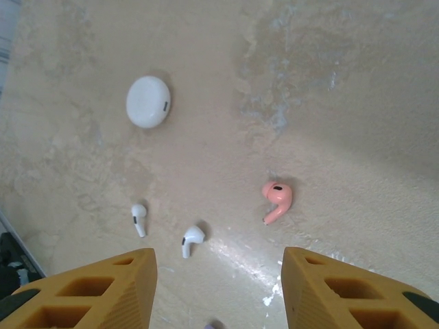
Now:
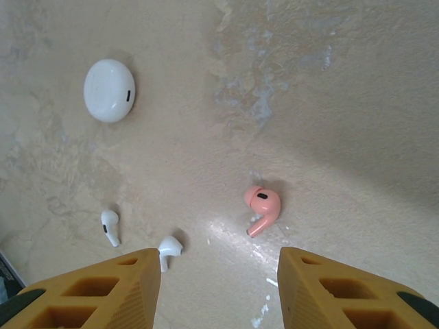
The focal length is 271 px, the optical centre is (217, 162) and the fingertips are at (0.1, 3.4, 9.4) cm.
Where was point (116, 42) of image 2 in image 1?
[156, 63]
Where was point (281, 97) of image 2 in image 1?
[295, 111]
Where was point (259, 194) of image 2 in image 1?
[275, 187]
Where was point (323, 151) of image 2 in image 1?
[328, 154]
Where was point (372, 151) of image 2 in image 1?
[366, 153]
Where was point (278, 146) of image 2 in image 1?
[291, 149]
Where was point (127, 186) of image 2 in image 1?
[156, 184]
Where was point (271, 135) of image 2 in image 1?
[285, 140]
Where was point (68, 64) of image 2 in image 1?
[110, 79]
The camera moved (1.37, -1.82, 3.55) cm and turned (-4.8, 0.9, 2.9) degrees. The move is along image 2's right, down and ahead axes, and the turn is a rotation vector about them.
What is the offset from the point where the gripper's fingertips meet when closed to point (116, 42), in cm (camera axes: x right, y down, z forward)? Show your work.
Same point in image 1: (156, 63)
Lens distortion: small
Without the rotation = (156, 63) rotated by (4.8, -0.9, -2.9) degrees = (144, 39)
Disparity in x = 144 - 116 = 28 px
Pixels from centre = 144 - 217 = -73 px
Depth = (focal length * move right - pixels from centre * move ahead) / disparity = (271 * 1.37 - (-73) * 3.55) / 28 = (371.27 - (-259.15)) / 28 = 630.42 / 28 = 22.5 cm
Right of the camera ~ -8.5 cm
Down from the camera ~ -10.1 cm
From the fingertips = (right, down, depth) - fingertips = (-8.5, -10.1, 22.5) - (0.1, 3.4, 9.4) = (-8.6, -13.5, 13.1) cm
Between the fingers? no
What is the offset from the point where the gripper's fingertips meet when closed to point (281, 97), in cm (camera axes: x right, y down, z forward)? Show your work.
Same point in image 1: (295, 111)
Lens distortion: small
Without the rotation = (295, 111) rotated by (4.8, -0.9, -2.9) degrees = (289, 83)
Disparity in y = 83 - 97 = -14 px
Pixels from centre = 83 - 162 = -79 px
Depth = (focal length * move down - pixels from centre * move ahead) / disparity = (271 * (-1.82) - (-79) * 3.55) / (-14) = (-493.22 - (-280.45)) / (-14) = -212.77 / (-14) = 15.2 cm
Right of the camera = (x - centre x) * depth / focal length = (281 - 217) * 15.2 / 271 = 3.6 cm
Down from the camera = (y - centre y) * depth / focal length = (97 - 162) * 15.2 / 271 = -3.6 cm
From the fingertips = (right, down, depth) - fingertips = (3.6, -3.6, 15.2) - (0.1, 3.4, 9.4) = (3.5, -7.0, 5.8) cm
Between the fingers? no
